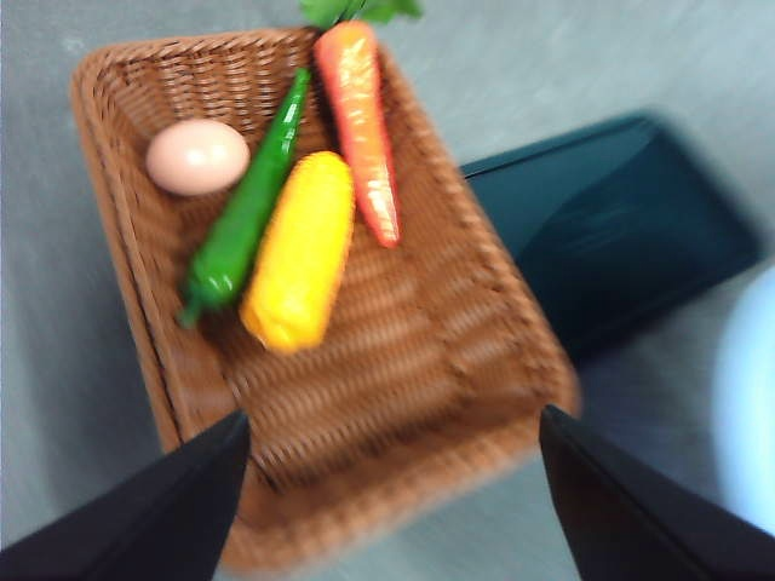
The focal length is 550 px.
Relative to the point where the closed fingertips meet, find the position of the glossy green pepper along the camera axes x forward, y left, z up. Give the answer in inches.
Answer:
(7.7, 3.5, 2.8)
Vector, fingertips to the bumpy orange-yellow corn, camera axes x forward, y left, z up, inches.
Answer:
(6.8, 2.1, 1.7)
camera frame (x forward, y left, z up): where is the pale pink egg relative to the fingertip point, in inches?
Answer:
(8.0, 4.7, 4.3)
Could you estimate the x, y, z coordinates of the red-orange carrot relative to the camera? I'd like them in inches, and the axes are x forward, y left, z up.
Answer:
(13.8, 0.8, 4.3)
